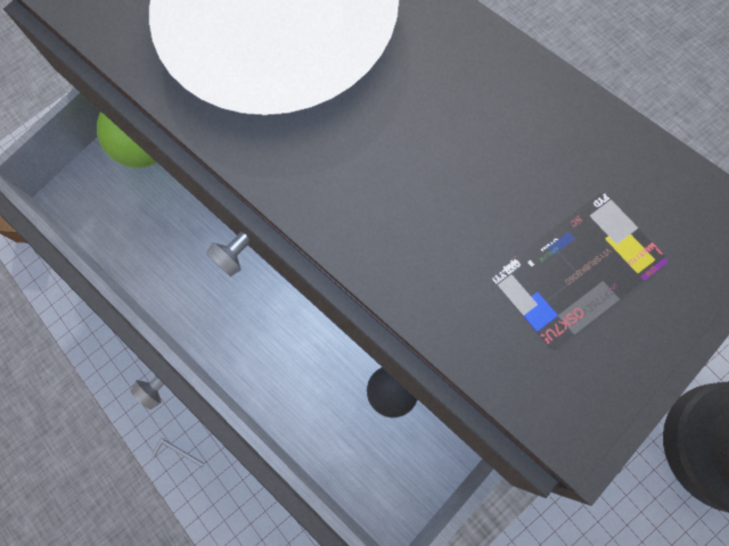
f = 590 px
How distant is the ball seen at (x=388, y=395) from the card seen at (x=579, y=270)?
=> 7.3 in
How distant is the hex key seen at (x=175, y=449) from the spot at pixel (x=175, y=247)?
=> 8.3 in
How distant is the spot at pixel (x=476, y=156) from the spot at pixel (x=387, y=158)?
=> 2.1 in
How distant is the spot at pixel (x=185, y=334) from the spot at pixel (x=332, y=406)?
=> 5.8 in
How distant is the spot at pixel (x=344, y=349) from the spot at pixel (x=321, y=380)?
=> 1.3 in
Compute the depth difference, the ball seen at (x=388, y=395) minus the spot at pixel (x=476, y=156).
=> 3.9 in
Depth-wise, which is further back, the card seen at (x=579, y=270) or the hex key seen at (x=175, y=449)?
=> the hex key
